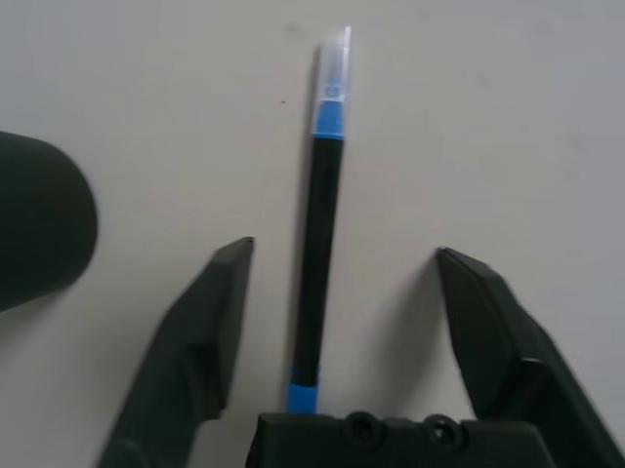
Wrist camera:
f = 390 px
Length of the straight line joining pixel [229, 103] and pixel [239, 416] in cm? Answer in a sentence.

I'd say 12.0 cm.

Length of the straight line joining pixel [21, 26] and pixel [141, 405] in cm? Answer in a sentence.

I'd say 16.5 cm.

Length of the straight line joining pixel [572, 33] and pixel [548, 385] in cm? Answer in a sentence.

I'd say 10.3 cm.

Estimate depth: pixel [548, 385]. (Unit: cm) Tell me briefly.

7.5 cm from the camera.

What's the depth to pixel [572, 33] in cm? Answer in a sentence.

I'd estimate 11.4 cm.

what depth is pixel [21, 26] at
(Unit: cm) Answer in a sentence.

It's about 15.1 cm away.

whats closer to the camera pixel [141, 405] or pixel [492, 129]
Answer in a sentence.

Pretty sure it's pixel [141, 405].

